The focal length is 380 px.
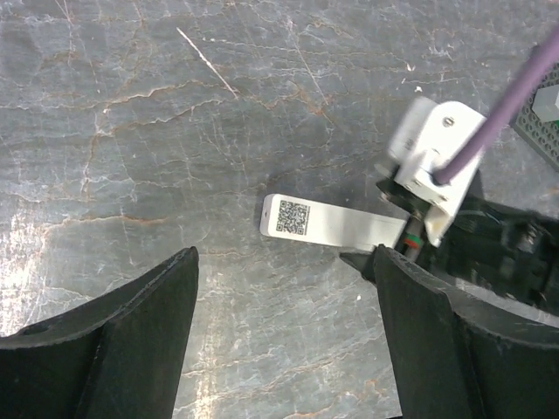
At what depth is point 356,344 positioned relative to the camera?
1.199ft

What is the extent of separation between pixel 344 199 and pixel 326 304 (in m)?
0.101

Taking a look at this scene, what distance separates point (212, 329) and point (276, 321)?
0.186ft

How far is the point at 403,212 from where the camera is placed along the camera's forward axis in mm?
393

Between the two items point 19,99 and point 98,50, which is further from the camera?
point 98,50

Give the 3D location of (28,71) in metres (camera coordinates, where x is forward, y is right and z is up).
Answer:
(0.255, -0.168, 0.093)

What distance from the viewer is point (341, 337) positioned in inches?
14.11

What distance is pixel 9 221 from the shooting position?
0.820 feet

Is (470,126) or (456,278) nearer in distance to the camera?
(470,126)

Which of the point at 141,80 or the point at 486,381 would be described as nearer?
the point at 486,381

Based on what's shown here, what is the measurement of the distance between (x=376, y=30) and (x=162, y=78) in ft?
0.737

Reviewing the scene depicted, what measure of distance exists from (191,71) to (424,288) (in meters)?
0.265

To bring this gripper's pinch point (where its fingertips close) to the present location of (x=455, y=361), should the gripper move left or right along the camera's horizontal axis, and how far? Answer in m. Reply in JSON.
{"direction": "right", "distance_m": 0.034}

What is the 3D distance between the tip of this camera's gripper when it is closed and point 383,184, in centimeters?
8.0

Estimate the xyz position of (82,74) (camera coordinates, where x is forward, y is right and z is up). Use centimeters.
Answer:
(26.9, -13.9, 9.5)

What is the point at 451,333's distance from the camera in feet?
0.260

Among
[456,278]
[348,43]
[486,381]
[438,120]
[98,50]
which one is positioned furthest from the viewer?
[348,43]

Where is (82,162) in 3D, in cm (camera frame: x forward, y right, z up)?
(26.8, -13.9, 3.3)

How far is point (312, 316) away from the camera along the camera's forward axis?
0.345m

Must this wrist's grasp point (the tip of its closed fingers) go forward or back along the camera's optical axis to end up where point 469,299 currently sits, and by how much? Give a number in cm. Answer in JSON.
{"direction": "back", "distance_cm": 5.7}

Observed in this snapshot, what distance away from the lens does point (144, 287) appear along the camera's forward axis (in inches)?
4.09

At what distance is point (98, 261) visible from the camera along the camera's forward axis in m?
0.271

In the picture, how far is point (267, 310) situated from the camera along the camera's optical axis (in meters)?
0.326

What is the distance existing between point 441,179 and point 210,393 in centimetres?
24.6

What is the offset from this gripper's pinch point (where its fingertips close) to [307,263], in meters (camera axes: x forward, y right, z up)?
(0.194, 0.022, -0.029)

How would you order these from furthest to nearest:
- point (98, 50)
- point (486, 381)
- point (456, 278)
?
point (98, 50)
point (456, 278)
point (486, 381)

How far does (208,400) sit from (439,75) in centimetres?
40.5
